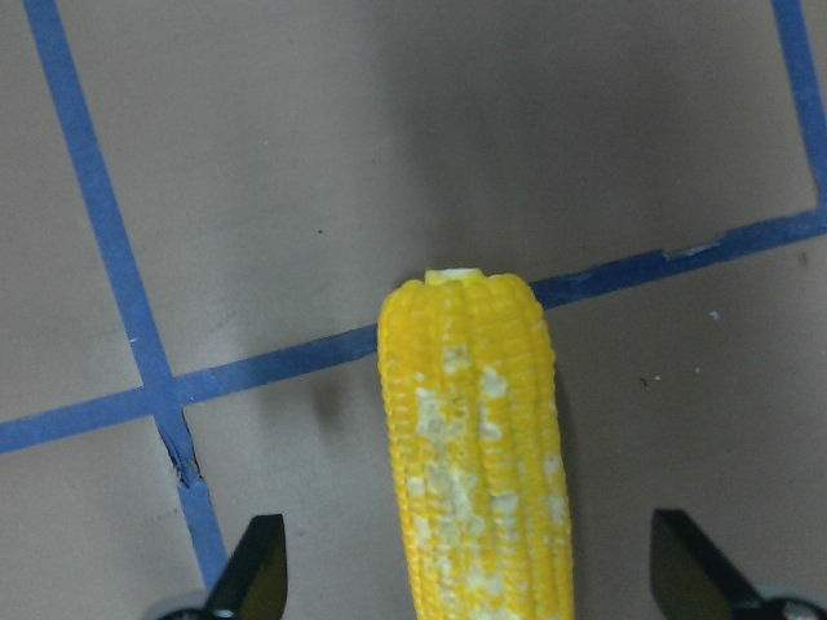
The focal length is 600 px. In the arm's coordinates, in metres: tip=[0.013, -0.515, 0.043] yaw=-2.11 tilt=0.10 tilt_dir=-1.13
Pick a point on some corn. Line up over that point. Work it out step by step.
Corn: pixel (471, 438)
Where the gripper would land: (463, 527)
Offset right in the image: about 0.002 m
Offset up in the image: about 0.024 m
Image right, in the arm's axes = (cos(yaw), sin(yaw)) = (cos(-2.11), sin(-2.11)) = (-0.513, -0.858)
Image up, in the arm's axes = (-sin(yaw), cos(yaw)) = (0.858, -0.513)
Move = offset right * image right + offset up * image up = 0.002 * (-0.513, -0.858) + 0.024 * (0.858, -0.513) = (0.020, -0.014) m
New position = tip + move = (0.013, -0.515) + (0.020, -0.014) = (0.033, -0.529) m
Length of the move = sqrt(0.020^2 + (-0.014)^2) = 0.024 m
Already lined up (within 0.02 m)? 0.024 >= 0.02, so no
